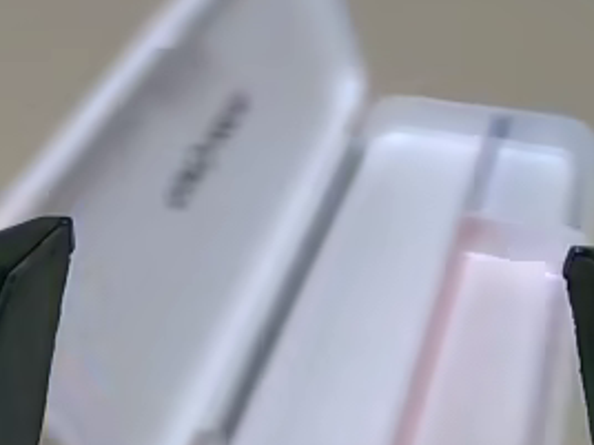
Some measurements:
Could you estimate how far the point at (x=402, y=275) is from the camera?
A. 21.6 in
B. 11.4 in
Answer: B
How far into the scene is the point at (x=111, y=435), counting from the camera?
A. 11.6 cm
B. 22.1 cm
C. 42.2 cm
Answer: B
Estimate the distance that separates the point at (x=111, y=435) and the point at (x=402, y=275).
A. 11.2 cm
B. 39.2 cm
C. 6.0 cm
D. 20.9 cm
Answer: A
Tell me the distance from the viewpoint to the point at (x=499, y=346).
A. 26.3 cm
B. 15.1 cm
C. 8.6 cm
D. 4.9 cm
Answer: A
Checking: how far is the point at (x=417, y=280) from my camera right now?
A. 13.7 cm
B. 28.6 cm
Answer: B
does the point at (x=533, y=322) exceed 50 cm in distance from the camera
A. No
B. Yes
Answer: A
